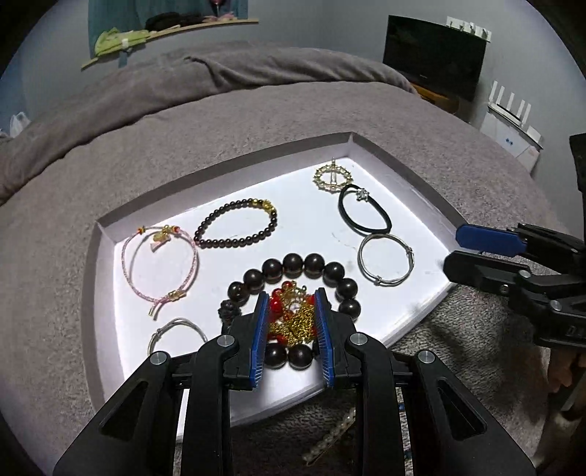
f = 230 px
Tell me the distance from the camera to the point at 210,178. (Unit: inches) Round it.
Answer: Roughly 8 inches.
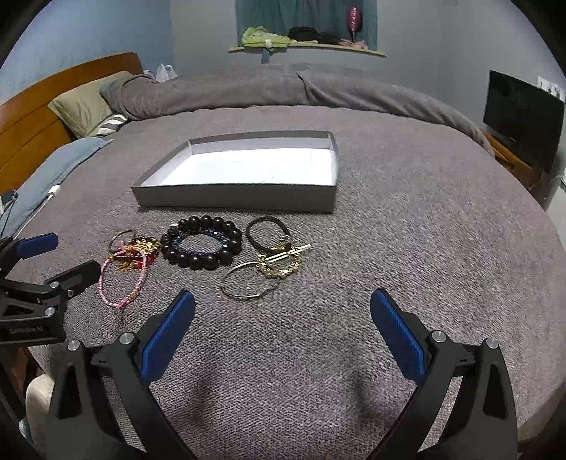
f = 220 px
Tell me the distance from the camera to the point at 194,237. (Unit: inches) Round it.
Answer: Roughly 9 inches.
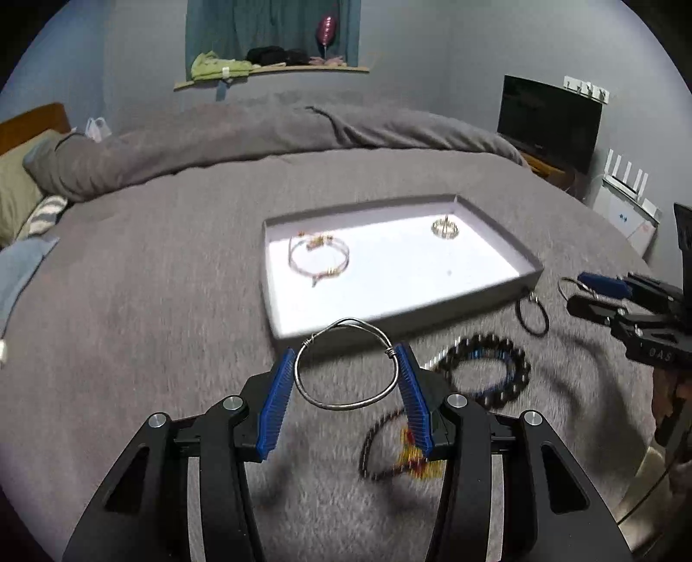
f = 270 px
Tell me the distance from the camera to the point at 379,484. (Unit: inches) Round it.
Answer: Roughly 5 inches.
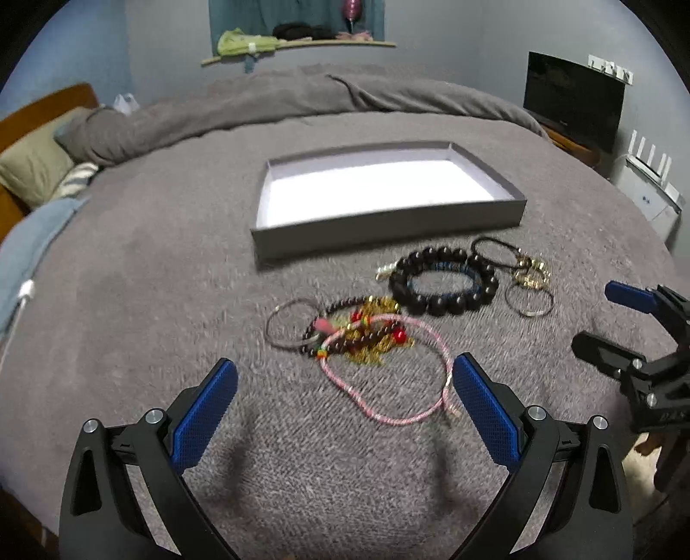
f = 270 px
Tell me the distance from the camera to the point at 289,105. (Unit: inches) Round it.
Answer: Roughly 25 inches.
